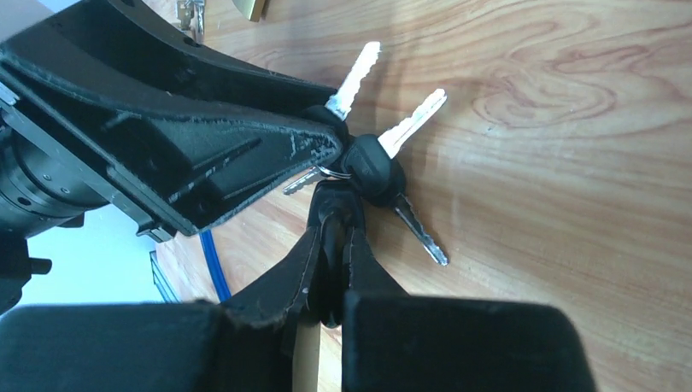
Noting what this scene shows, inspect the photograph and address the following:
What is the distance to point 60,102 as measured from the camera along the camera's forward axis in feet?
0.421

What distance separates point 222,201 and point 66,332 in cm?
14.5

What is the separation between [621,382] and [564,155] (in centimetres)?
7.3

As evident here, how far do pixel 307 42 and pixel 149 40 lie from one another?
0.086 meters

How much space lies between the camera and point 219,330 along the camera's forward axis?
0.128ft

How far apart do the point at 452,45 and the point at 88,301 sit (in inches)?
34.02

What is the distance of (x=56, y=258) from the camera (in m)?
0.682

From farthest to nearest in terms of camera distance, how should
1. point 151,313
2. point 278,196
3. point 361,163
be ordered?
point 278,196, point 361,163, point 151,313

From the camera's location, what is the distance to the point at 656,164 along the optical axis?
9.9 cm

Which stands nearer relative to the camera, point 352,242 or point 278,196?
point 352,242

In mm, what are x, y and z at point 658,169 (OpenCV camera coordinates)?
(85, -7, 99)

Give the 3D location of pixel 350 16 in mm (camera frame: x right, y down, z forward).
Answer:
(2, -90, 183)

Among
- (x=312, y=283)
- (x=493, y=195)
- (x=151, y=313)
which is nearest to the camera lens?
(x=151, y=313)

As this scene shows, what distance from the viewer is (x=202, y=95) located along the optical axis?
0.178 metres

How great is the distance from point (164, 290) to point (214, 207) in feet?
2.149

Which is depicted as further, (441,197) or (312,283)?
(441,197)

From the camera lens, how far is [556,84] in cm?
11.5

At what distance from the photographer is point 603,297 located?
11.5cm

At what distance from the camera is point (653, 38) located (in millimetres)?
95

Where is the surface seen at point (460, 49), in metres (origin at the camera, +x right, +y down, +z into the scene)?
(0.044, -0.056, 0.139)

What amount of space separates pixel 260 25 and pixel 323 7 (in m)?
0.077

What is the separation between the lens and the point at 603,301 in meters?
0.115

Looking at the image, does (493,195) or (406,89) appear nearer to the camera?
(493,195)
